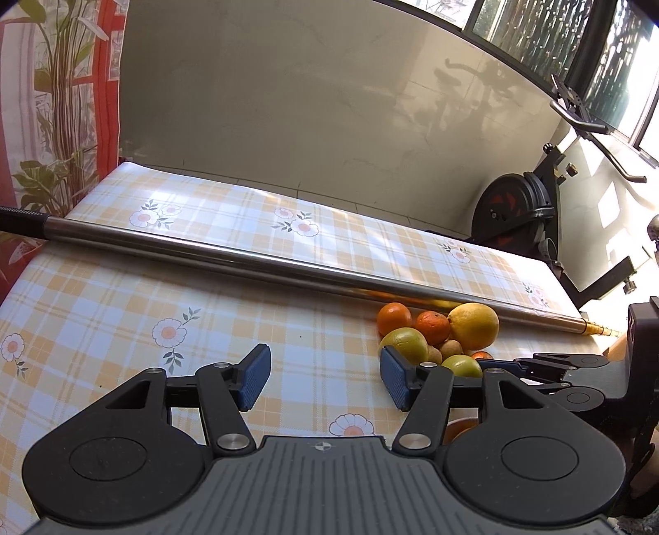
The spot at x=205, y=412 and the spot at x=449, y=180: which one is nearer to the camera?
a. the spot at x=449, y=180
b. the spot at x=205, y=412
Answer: b
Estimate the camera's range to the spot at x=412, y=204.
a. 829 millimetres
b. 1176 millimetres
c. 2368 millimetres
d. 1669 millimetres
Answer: d
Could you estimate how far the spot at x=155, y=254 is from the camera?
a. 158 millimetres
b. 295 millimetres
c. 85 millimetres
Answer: b
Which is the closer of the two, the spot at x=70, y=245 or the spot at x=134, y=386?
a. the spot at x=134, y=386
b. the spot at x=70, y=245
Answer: a
